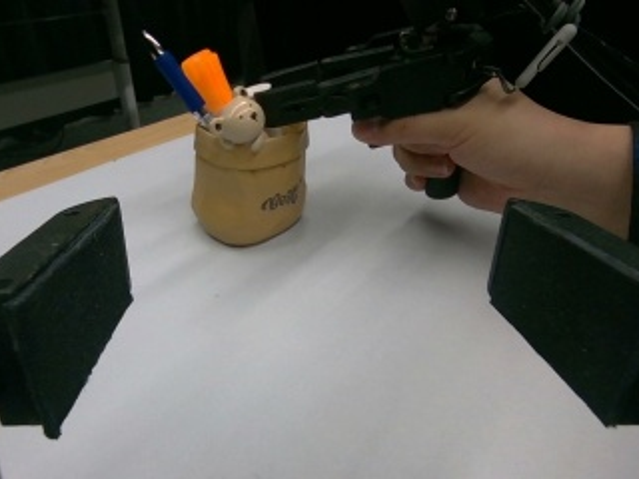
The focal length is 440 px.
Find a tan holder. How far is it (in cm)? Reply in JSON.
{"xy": [250, 184], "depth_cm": 28.0}
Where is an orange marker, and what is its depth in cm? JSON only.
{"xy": [202, 64], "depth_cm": 27.4}
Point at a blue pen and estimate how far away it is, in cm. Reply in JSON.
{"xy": [166, 64], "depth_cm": 26.3}
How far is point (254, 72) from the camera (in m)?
1.563
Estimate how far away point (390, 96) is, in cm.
24.2
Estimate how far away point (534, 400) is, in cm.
21.1
